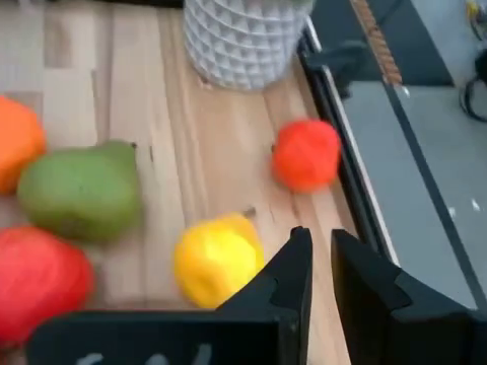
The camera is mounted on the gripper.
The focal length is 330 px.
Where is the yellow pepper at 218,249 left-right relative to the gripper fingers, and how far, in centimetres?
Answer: left by 6.8
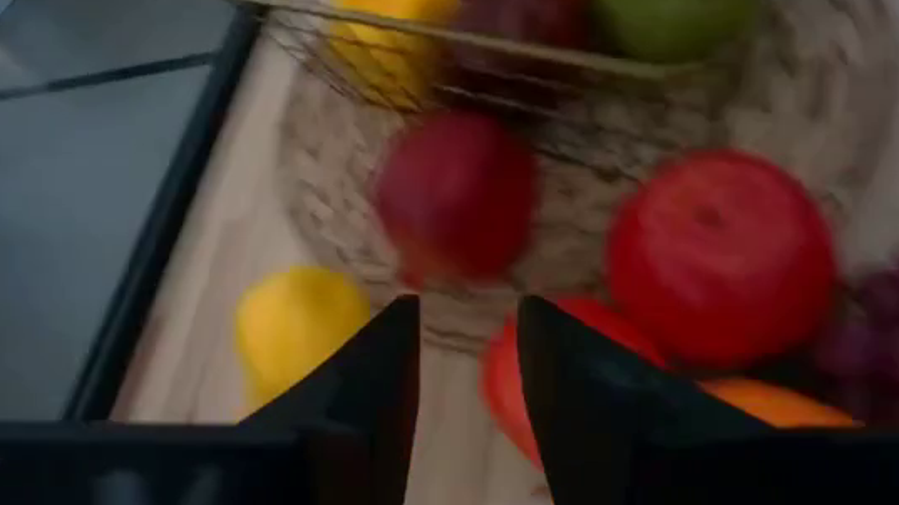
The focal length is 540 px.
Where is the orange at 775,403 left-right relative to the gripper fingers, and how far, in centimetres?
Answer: right by 9.9
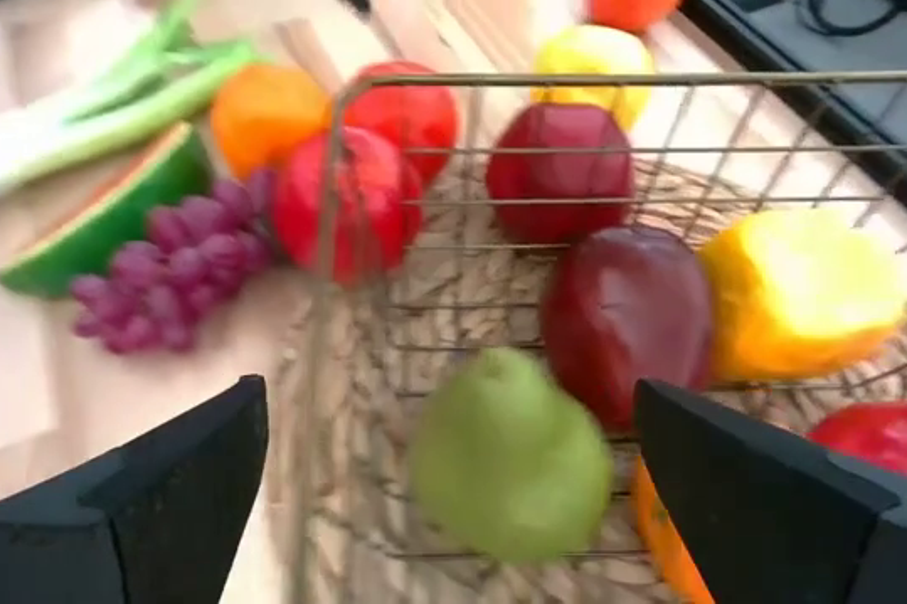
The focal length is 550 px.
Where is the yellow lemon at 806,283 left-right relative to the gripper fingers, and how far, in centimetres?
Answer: right by 15.3
